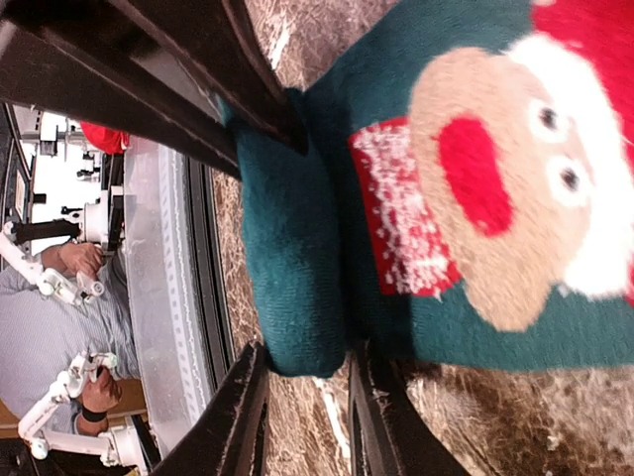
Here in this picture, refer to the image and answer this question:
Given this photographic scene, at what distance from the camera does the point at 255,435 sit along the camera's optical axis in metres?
0.060

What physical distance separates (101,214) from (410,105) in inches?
36.16

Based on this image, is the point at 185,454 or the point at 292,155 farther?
the point at 292,155

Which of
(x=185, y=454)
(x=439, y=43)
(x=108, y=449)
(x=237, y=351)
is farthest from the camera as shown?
(x=108, y=449)

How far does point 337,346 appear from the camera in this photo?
0.075 m

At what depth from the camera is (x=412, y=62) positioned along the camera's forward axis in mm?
71

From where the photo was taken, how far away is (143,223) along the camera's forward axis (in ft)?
1.260

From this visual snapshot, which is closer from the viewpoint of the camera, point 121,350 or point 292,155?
point 292,155

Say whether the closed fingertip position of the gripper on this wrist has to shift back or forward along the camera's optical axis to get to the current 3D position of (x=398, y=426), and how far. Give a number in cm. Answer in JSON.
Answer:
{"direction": "back", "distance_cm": 3.3}

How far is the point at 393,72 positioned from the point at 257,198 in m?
0.046

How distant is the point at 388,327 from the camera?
0.268 ft

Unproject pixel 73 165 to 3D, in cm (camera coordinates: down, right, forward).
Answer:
(-70.8, -223.8, 267.7)

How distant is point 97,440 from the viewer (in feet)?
2.388

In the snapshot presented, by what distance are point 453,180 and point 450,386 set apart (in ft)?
0.152

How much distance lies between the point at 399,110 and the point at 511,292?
4.8cm

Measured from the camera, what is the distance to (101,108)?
5.8cm

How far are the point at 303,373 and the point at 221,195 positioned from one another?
0.123 m

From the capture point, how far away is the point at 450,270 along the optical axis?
0.067 meters

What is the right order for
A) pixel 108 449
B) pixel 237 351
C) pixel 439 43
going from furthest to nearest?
1. pixel 108 449
2. pixel 237 351
3. pixel 439 43

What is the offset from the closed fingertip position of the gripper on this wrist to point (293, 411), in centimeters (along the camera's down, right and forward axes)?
(3.9, -0.7, 4.4)

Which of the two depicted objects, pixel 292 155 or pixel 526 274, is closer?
pixel 526 274

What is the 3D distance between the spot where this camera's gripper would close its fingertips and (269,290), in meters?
0.021

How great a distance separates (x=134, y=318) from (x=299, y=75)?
0.549 m

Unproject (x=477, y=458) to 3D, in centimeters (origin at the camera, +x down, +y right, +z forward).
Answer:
(5.1, 4.0, 6.1)

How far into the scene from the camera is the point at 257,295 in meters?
0.082

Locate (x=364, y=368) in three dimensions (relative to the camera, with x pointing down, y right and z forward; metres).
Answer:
(0.027, 0.012, 0.068)

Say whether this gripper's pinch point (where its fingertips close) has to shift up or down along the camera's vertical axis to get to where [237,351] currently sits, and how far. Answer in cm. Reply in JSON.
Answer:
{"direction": "down", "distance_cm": 2.9}
